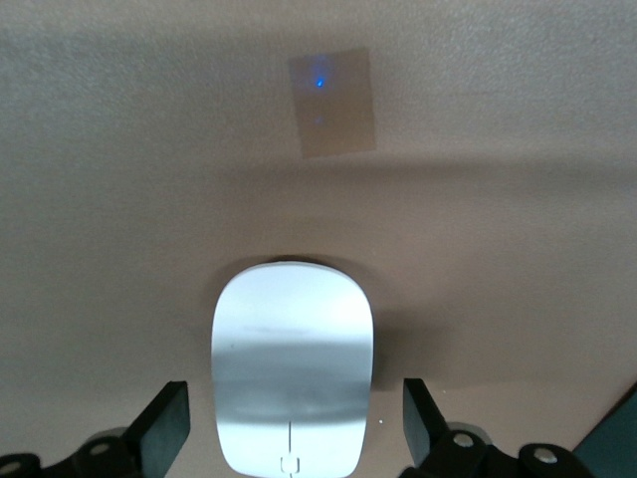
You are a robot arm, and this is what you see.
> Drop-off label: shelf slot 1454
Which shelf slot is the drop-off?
The drop-off is shelf slot 1454.
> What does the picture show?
A smooth white computer mouse sits on a plain beige-grey surface between two black gripper fingers, with a small brownish square patch bearing a blue light spot beyond it.
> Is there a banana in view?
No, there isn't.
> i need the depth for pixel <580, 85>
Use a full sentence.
From the viewpoint of this photo, pixel <580, 85> is 11.8 cm away.
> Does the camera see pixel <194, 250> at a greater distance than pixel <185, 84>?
yes
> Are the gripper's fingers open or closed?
Open.
